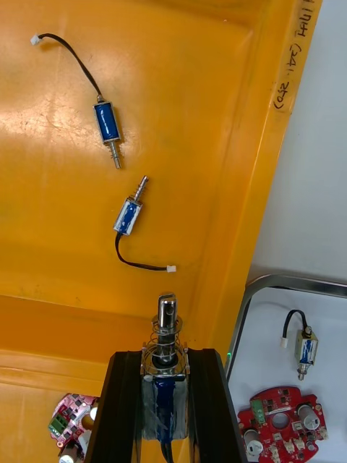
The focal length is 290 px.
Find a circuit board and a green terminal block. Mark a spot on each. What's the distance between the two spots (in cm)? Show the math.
Circuit board: pixel (68, 420), depth ~ 29.0 cm
Green terminal block: pixel (256, 407), depth ~ 29.3 cm
Difference across the image ~ 19.6 cm
Depth difference = 29.3 - 29.0 = 0.3 cm
Distance = sqrt(difference across the image**2 + depth difference**2) = sqrt(19.6**2 + 0.3**2) = 19.6 cm
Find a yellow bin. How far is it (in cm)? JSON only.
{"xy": [209, 110], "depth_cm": 23.8}
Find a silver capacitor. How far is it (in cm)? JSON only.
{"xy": [253, 445], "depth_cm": 28.4}
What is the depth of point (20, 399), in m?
0.290
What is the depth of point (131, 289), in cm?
27.0
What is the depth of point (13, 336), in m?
0.222
